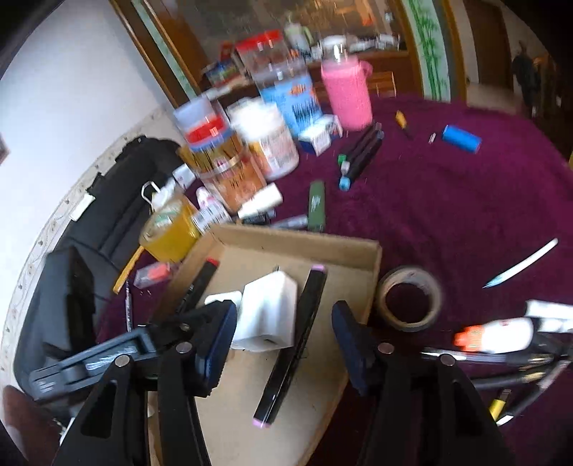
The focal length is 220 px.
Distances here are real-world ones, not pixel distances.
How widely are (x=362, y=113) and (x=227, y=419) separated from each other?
481 mm

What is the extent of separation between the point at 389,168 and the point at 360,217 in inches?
4.13

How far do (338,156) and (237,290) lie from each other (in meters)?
0.245

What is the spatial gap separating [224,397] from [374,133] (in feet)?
1.373

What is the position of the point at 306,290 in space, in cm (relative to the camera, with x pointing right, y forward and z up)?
(2.1, 18.8, -3.8)

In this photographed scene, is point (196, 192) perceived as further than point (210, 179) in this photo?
Yes

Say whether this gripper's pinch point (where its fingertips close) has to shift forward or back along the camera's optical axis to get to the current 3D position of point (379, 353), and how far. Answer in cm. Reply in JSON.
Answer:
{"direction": "back", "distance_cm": 5.8}

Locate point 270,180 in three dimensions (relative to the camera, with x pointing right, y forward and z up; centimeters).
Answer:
(-1.9, 34.4, 10.8)

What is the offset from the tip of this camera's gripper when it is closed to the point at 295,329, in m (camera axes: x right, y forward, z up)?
(0.010, 0.041, -0.030)

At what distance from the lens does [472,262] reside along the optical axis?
0.502 ft

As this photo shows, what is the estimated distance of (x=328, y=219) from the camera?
0.250 metres

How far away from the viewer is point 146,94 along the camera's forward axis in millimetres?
1129

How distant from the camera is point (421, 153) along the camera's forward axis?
0.872ft

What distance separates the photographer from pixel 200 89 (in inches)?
40.96

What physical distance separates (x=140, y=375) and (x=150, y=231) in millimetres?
315

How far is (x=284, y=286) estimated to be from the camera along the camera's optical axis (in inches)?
7.14

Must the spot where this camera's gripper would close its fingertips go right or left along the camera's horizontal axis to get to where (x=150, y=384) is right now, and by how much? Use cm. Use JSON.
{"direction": "left", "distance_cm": 5.2}

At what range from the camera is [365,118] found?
34.3 cm

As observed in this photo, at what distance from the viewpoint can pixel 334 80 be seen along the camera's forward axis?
11.55 inches

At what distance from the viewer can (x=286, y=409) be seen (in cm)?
13.6

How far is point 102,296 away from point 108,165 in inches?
32.88

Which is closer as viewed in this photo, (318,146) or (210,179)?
(210,179)

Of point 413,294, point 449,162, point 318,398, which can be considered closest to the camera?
point 318,398

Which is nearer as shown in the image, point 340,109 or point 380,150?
point 380,150

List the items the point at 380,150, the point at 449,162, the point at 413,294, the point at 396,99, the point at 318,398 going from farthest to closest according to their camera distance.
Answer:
the point at 396,99 → the point at 380,150 → the point at 449,162 → the point at 413,294 → the point at 318,398

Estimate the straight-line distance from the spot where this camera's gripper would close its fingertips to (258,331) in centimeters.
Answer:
4.8

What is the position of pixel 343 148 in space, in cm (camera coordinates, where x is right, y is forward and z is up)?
(10.0, 32.5, 16.1)
